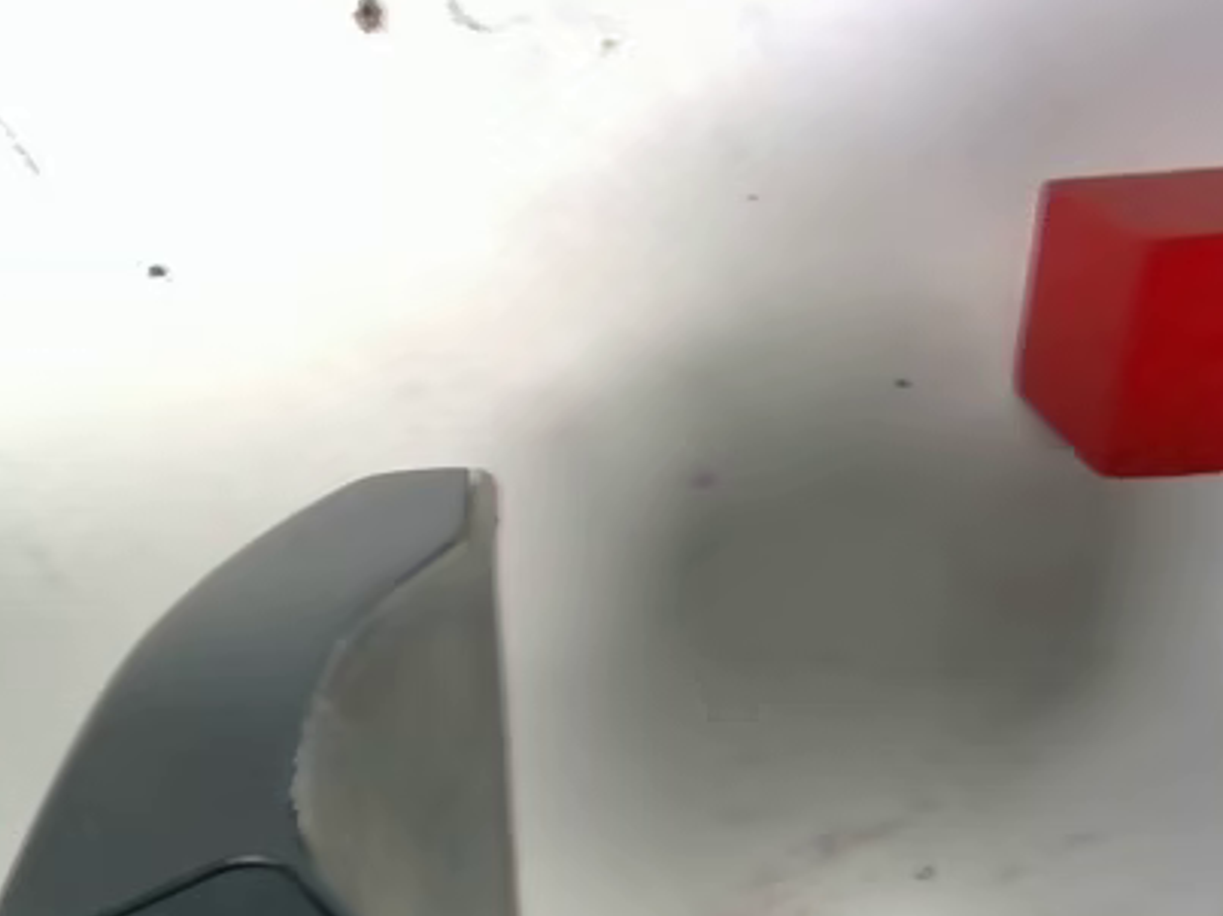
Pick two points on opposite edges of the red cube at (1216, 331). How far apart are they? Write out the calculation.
True size ≈ 5.1 cm
Endpoints: (1216, 171), (1216, 471)
Apparent size = 471 - 171 = 300 px
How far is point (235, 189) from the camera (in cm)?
21.1
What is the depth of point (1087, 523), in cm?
24.2
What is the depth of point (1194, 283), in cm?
17.7
